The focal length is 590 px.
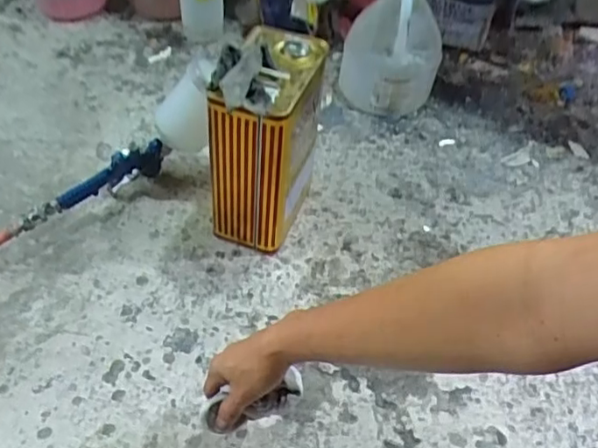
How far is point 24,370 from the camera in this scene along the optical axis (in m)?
0.69

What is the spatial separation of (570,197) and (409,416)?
457mm

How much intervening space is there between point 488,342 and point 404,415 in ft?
1.17

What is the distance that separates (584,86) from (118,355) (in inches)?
36.32

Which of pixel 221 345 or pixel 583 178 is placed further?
pixel 583 178

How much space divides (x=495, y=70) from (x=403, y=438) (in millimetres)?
726

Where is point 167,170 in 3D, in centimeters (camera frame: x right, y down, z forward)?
(-20.8, -8.5, 92.0)

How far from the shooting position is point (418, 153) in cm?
96.9

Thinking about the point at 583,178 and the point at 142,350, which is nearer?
the point at 142,350

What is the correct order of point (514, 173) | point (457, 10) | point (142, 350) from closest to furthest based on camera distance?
point (142, 350), point (514, 173), point (457, 10)

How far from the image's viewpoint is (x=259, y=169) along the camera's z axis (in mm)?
731

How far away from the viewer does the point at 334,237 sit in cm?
85.1

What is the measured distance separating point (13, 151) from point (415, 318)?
0.78 metres

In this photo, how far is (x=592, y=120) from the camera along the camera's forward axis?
1.05 m

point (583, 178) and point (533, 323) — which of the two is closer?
point (533, 323)

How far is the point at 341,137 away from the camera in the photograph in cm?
97.4

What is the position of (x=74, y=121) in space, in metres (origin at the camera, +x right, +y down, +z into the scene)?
(-0.382, -0.175, 0.983)

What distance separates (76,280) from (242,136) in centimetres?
30.6

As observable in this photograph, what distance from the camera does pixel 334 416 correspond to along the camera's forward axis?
0.68 m

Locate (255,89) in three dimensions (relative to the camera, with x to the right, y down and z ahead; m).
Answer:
(-0.050, -0.153, 0.667)

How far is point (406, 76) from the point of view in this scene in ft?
3.17

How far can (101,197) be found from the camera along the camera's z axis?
86.7cm

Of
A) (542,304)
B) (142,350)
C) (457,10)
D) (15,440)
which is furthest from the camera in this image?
(457,10)
